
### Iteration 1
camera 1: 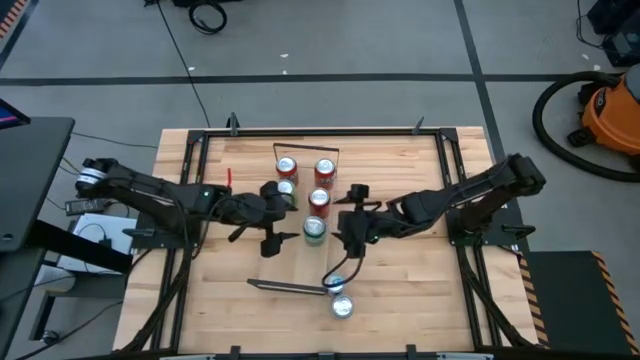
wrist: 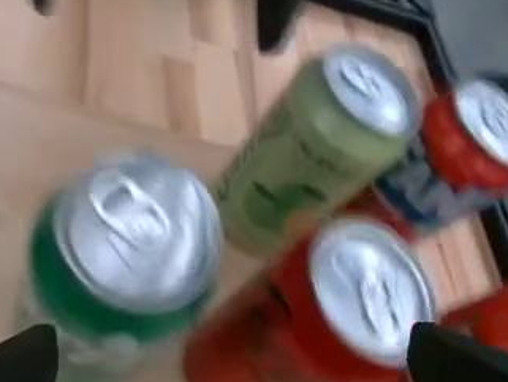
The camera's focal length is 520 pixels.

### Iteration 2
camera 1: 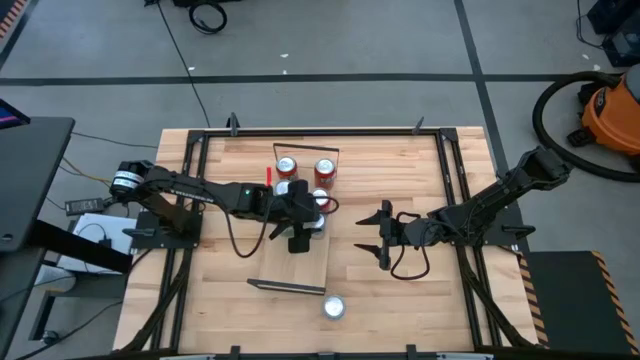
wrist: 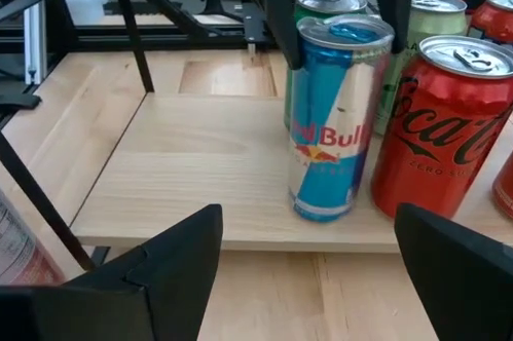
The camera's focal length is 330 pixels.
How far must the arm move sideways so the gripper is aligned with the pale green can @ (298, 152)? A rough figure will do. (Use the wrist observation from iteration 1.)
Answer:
right: 4 cm
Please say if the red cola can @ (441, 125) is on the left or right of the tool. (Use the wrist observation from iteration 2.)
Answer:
right
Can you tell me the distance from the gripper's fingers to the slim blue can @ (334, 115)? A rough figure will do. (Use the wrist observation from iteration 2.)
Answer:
~9 cm
